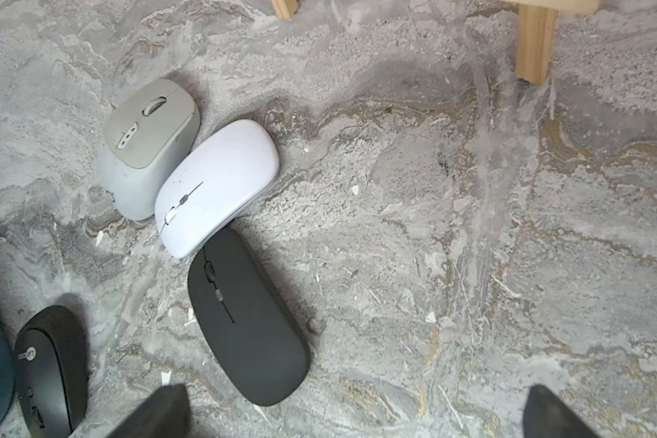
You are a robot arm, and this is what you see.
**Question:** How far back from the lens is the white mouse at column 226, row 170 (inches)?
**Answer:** approx. 11.3 in

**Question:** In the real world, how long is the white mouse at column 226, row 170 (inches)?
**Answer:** approx. 4.3 in

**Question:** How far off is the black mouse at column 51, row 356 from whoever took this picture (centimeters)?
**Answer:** approx. 32.7 cm

